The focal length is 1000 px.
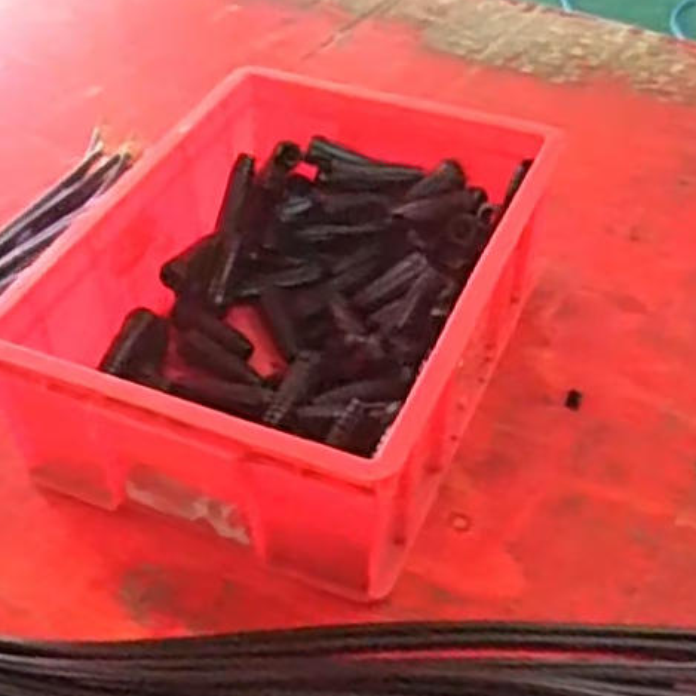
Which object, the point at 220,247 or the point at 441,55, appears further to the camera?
the point at 441,55

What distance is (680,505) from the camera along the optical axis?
2.411 feet

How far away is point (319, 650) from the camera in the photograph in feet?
2.080

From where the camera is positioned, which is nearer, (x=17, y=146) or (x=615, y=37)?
(x=17, y=146)

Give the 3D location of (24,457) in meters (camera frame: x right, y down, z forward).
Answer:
(-0.242, 0.082, 0.740)

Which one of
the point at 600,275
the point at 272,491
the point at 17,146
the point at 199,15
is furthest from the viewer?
the point at 199,15

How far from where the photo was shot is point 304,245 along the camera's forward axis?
0.856m

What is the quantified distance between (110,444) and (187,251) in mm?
264

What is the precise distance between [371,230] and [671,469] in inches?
12.28

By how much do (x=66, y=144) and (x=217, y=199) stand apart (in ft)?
0.882

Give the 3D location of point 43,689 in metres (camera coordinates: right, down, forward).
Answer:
(-0.191, 0.214, 0.615)

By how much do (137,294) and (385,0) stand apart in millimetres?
662

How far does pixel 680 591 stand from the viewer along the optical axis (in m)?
0.685

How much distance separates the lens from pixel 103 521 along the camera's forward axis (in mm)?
727

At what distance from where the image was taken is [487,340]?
816mm

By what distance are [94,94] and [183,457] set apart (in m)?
0.648

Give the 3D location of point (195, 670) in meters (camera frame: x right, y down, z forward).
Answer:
(-0.097, 0.205, 0.625)

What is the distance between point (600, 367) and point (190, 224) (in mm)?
367

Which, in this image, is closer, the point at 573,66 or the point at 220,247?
the point at 220,247

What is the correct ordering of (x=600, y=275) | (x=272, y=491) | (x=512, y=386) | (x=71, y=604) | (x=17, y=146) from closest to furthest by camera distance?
1. (x=272, y=491)
2. (x=71, y=604)
3. (x=512, y=386)
4. (x=600, y=275)
5. (x=17, y=146)

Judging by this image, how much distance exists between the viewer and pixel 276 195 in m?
0.889

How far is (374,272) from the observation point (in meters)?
0.828

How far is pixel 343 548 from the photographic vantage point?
0.633m
